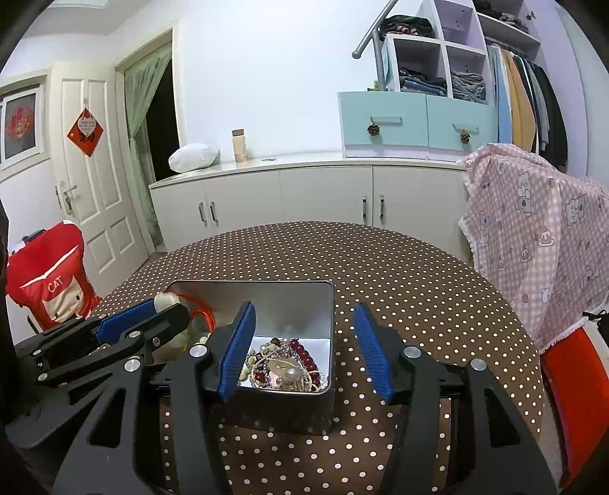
Determine whether the point at (362, 78) or the point at (492, 146) is closer to the camera.
Answer:
The point at (492, 146)
Q: distance between the point at (318, 232) and the point at (268, 321)? Give it in inches.
Answer:
Approximately 9.6 inches
Let me know the depth of the point at (318, 232). Give it in inches.
Answer:
Approximately 16.3 inches
Could you tell me how far apart the point at (423, 330) and the point at (492, 146) really are? Give it in inches.
Answer:
Approximately 36.8 inches
please estimate depth for the point at (479, 196)
Give it in inches.
Answer:
Approximately 28.3 inches
From the camera, how far is the point at (423, 330)? Give it in inches.
Answer:
Approximately 7.5 inches
